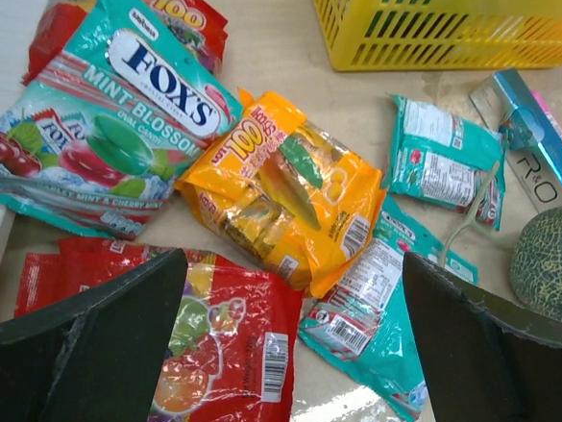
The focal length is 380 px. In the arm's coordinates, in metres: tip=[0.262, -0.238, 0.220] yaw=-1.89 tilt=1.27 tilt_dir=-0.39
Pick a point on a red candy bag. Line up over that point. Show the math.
Red candy bag: at (195, 23)
Going straight down, the gripper lands at: (253, 311)
Error right in the image: about -0.075 m
Error up in the image: about 0.268 m
Image right, in the arm's axes = (cos(yaw), sin(yaw)) = (cos(-1.89), sin(-1.89)) = (-0.314, -0.949)
Image up, in the arm's axes = (-sin(yaw), cos(yaw)) = (0.949, -0.314)
Move = error right * image right + error up * image up = -0.075 * (-0.314, -0.949) + 0.268 * (0.949, -0.314) = (0.278, -0.013) m
Target = tip + move = (0.262, -0.238) + (0.278, -0.013) = (0.540, -0.251) m
Length of the move = sqrt(0.278^2 + (-0.013)^2) = 0.278 m
Lined up to begin with (within 0.02 m)? 0.278 >= 0.02, so no
